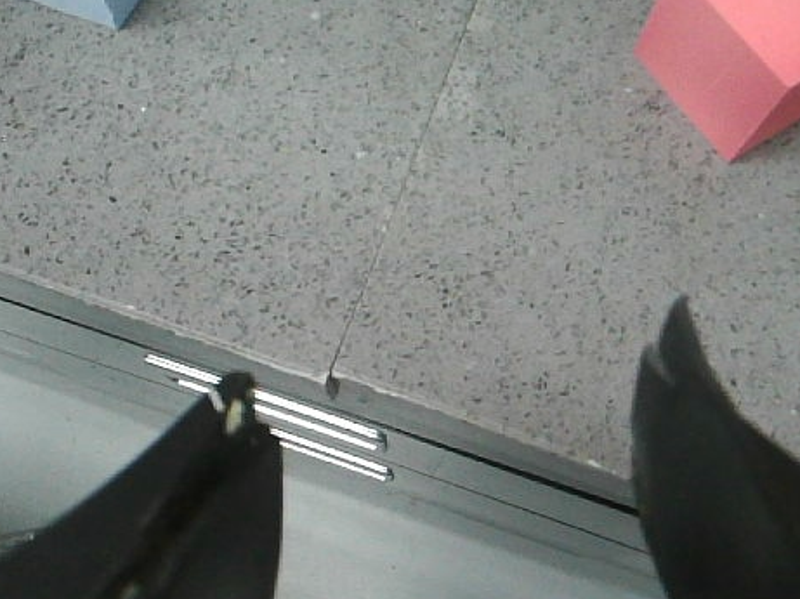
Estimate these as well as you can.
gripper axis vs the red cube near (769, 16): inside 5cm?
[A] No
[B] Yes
A

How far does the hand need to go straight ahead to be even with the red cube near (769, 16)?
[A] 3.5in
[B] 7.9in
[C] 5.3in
B

